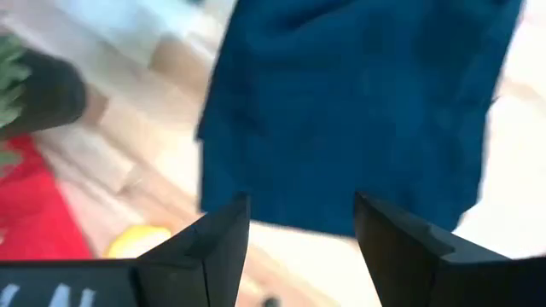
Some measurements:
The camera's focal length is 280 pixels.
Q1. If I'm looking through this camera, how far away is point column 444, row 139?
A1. 0.211 m.

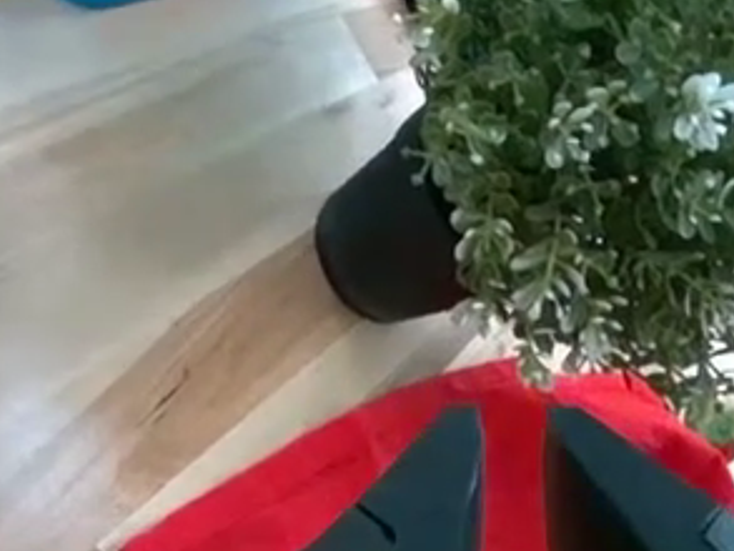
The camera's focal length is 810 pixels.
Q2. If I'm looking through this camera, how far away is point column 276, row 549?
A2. 0.281 m.

